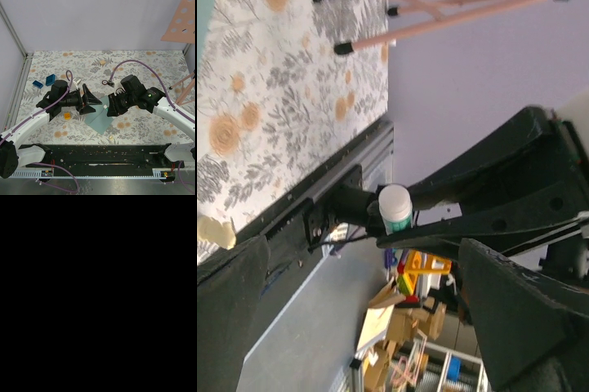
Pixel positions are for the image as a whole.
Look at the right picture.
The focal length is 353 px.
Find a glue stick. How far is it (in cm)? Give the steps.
Pixel: (396, 208)
Edges: (380, 213), (411, 202)
Size in pixels = sqrt((411 - 380)**2 + (213 - 202)**2) = 33 px
True size ~ 1.9 cm
Distance = focal length * true size / size in pixels = 353 * 1.9 / 33 = 20.3 cm
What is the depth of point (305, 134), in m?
0.487
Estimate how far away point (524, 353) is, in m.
0.085
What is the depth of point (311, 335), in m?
0.616
